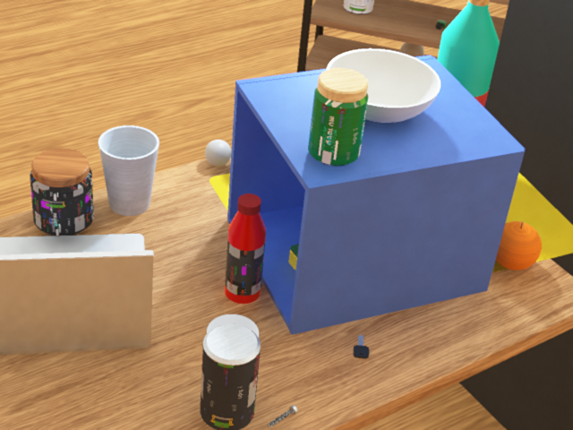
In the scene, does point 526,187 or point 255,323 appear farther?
point 526,187

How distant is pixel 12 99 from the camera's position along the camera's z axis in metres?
3.19

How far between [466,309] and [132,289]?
0.49 meters

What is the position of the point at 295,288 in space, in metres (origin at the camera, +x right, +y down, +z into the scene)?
(0.011, 0.094, 1.336)

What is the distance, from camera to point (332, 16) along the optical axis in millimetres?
2531

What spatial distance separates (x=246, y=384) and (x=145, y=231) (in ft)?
1.33

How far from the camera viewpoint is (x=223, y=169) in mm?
1667

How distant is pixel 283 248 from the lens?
1.51m

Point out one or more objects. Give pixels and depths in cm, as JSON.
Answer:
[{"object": "ball", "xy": [218, 152], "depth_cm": 164.3}, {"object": "jar", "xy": [338, 116], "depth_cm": 122.4}]

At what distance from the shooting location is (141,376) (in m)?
1.30

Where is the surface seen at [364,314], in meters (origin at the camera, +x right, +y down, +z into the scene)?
(0.107, 0.136, 1.412)

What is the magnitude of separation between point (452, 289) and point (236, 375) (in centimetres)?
40.7

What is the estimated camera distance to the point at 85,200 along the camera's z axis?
148.0 cm

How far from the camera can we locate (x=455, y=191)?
1.33 m

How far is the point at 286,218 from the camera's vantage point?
156.4 centimetres

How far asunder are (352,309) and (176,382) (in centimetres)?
26.0

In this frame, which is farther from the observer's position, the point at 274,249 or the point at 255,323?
the point at 274,249

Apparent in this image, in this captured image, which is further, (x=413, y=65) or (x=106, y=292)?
(x=413, y=65)
